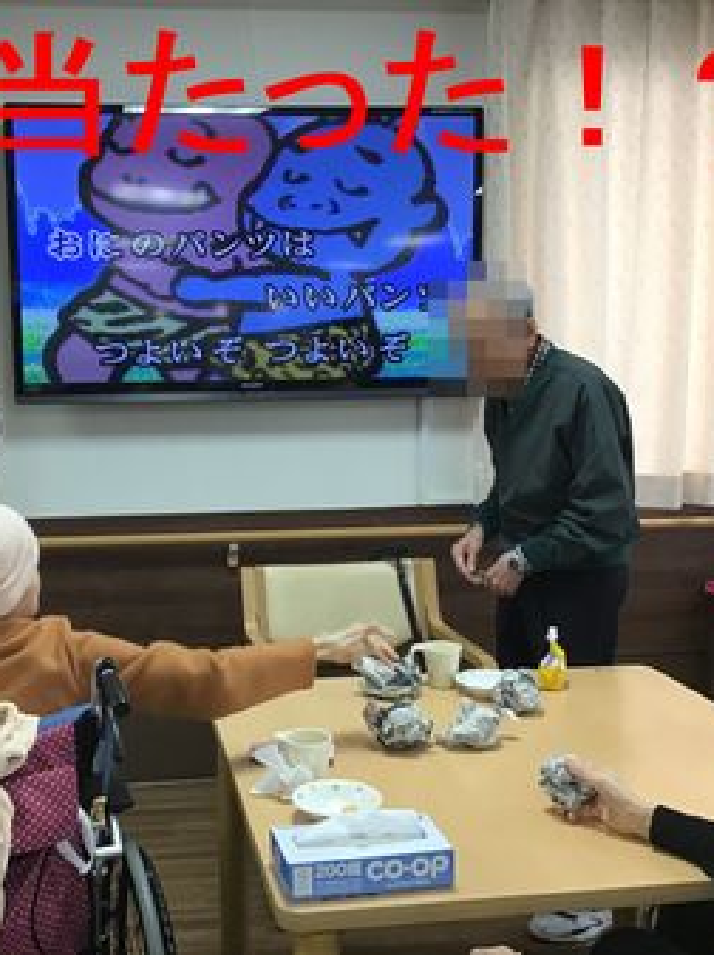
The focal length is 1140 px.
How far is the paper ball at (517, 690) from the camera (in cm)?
232.1
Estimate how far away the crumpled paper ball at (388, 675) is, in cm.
242.6
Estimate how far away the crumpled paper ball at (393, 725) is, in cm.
213.3
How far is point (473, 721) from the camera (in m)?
2.096
